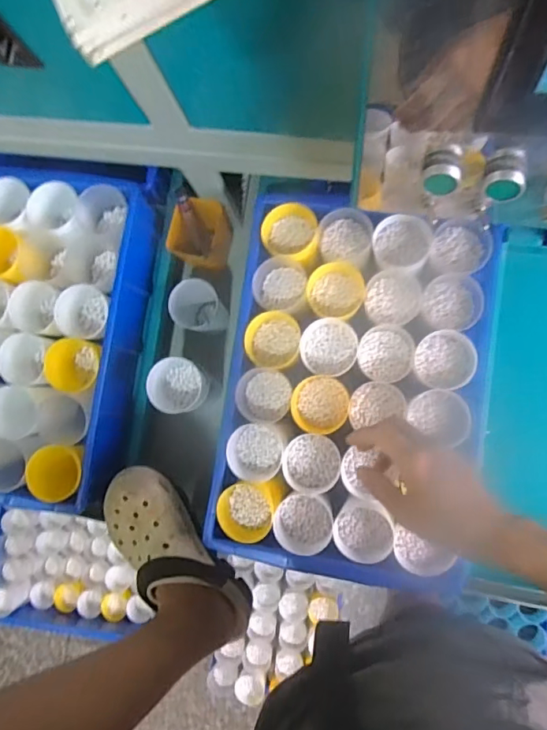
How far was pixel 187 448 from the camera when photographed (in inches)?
27.33

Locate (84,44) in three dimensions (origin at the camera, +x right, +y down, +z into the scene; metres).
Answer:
(-0.052, -0.088, 0.137)

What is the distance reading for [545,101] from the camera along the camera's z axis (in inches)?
11.54

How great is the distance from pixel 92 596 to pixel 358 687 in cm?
96.9

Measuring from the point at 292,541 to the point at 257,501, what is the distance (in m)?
0.059

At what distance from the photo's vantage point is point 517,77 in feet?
0.920

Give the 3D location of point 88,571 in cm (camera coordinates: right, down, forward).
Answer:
(-43.5, 48.7, 117.3)

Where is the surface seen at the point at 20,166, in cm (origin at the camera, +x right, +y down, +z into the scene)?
(-32.5, -25.4, 63.9)

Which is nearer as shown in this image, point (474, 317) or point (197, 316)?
point (474, 317)

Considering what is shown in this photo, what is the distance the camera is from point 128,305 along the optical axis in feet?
2.039

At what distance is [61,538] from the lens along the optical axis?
1.198m

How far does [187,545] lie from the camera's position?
56.9 cm

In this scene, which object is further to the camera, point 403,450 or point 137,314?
point 137,314

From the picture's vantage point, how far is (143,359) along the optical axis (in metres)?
0.666

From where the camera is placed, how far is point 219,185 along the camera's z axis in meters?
0.609

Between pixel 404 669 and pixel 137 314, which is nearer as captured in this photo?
pixel 404 669

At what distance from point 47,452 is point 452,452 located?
0.447m

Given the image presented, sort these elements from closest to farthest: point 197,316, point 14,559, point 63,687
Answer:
point 63,687 → point 197,316 → point 14,559

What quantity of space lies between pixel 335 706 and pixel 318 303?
385 mm

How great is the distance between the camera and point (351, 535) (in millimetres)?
536

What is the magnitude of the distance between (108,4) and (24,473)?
53.8 cm

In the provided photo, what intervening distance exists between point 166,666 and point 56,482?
0.239m

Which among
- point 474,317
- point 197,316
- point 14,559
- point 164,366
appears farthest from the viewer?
point 14,559
